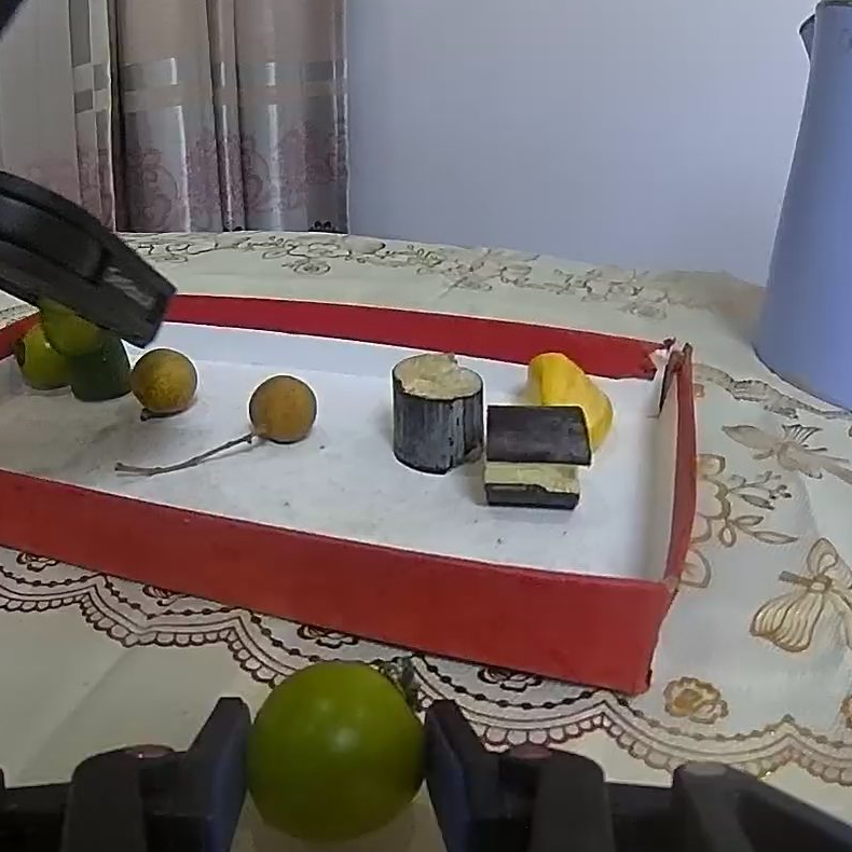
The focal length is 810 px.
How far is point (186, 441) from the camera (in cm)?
33.1
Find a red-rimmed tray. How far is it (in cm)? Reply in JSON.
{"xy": [219, 545], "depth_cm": 22.0}
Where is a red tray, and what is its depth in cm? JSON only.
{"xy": [585, 628], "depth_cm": 19.3}
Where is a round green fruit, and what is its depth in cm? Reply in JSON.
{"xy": [339, 744], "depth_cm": 12.6}
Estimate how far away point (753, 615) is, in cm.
22.9
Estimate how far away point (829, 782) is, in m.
0.17
